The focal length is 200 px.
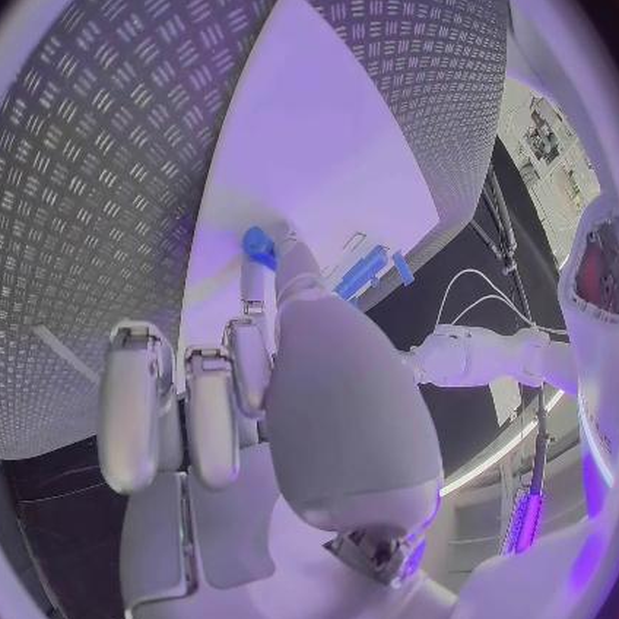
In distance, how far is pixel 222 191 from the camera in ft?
0.25

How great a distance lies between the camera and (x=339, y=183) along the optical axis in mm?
113

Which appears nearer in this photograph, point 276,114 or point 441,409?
point 276,114

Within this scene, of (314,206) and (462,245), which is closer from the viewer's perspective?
(314,206)

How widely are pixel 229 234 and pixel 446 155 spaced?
0.20m

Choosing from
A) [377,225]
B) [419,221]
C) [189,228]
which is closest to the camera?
[189,228]

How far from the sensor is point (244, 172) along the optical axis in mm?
76

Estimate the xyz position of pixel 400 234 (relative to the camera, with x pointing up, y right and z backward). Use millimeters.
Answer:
(82, 125, -248)

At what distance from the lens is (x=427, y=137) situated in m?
0.12

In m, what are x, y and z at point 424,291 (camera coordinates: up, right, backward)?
(0.065, 0.480, -0.752)

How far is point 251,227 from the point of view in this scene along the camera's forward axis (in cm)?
10.4

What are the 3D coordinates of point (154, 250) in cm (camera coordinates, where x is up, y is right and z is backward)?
(2.6, -7.9, -7.9)

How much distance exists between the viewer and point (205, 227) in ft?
0.28

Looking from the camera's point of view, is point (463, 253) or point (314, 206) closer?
point (314, 206)

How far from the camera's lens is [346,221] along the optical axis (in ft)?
0.50

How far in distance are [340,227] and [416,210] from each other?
0.13 metres

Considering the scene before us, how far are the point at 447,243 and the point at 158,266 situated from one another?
799 mm

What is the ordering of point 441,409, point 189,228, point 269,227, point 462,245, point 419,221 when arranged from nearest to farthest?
point 189,228
point 269,227
point 419,221
point 462,245
point 441,409

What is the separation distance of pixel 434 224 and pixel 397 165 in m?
0.25

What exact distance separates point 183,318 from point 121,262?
0.232 feet

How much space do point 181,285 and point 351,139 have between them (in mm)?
123

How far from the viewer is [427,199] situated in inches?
8.09

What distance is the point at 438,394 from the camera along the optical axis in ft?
3.12
